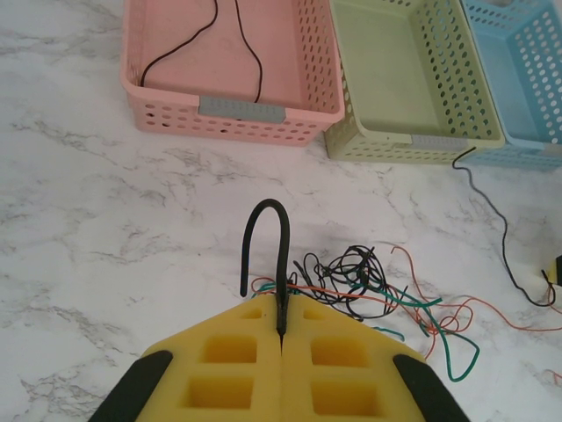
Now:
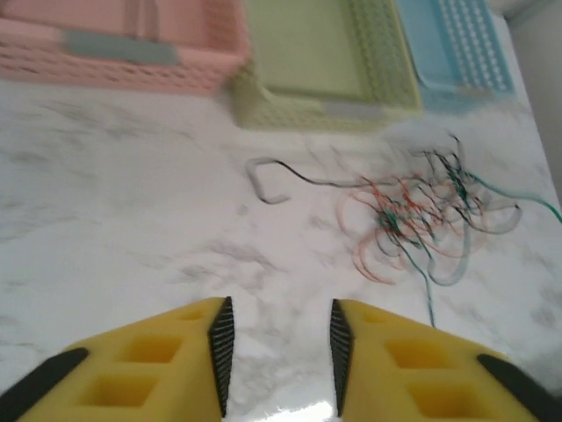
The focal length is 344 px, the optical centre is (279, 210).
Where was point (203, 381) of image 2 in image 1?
on the gripper
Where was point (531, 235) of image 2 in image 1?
out of view
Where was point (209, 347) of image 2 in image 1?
on the gripper
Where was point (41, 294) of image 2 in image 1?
[151, 312]
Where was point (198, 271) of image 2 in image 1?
hidden
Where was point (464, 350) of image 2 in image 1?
on the gripper
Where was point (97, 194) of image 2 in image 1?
[201, 229]
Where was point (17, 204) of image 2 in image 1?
[140, 232]
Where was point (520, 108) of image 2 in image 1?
out of view
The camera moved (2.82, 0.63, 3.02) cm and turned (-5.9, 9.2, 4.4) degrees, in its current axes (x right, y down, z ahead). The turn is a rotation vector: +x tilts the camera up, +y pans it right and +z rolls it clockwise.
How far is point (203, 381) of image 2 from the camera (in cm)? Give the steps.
In image 1: it moves with the camera, so can't triangulate
Depth by eye ≈ 7.3 cm
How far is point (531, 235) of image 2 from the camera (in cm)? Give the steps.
In image 1: out of view, so can't triangulate
Depth by eye ≈ 57.9 cm
